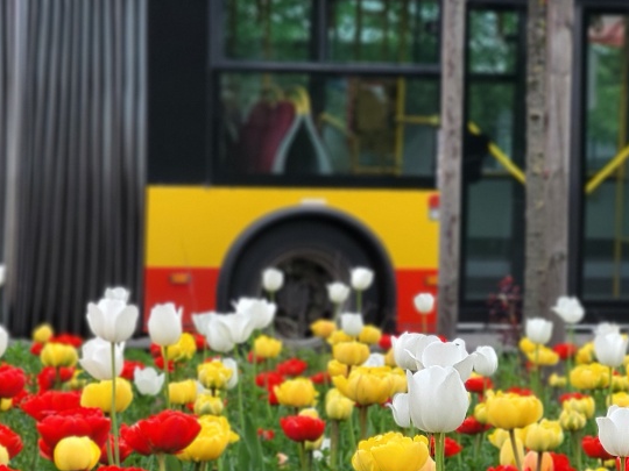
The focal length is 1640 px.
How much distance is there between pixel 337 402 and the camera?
384 centimetres

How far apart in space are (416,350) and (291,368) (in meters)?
1.72

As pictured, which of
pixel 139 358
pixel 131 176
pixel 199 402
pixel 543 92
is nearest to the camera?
pixel 199 402

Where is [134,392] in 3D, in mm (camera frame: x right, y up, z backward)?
(-575, -502, -5192)

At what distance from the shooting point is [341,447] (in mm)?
4311

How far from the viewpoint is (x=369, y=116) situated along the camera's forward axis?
11.3 meters

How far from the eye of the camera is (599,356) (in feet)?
14.1

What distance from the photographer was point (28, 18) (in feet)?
36.5

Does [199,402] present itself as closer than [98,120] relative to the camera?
Yes

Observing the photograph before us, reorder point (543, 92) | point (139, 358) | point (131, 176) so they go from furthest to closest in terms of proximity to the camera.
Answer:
1. point (131, 176)
2. point (543, 92)
3. point (139, 358)

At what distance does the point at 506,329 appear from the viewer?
8006 millimetres

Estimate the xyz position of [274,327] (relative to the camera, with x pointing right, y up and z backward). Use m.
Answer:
(-0.26, -0.60, -10.58)

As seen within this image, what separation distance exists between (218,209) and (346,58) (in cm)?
136

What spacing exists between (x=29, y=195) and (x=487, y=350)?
7649mm

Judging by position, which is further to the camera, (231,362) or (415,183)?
(415,183)

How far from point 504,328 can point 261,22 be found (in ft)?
12.7

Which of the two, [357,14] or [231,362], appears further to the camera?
[357,14]

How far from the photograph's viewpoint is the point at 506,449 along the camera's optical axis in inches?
132

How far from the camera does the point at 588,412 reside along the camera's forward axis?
4.10 metres

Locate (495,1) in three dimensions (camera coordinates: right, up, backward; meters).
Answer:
(1.26, 1.63, -11.59)

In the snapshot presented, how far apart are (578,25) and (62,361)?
7.80 metres

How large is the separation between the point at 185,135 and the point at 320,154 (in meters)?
0.93

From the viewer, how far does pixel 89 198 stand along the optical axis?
11.0 meters
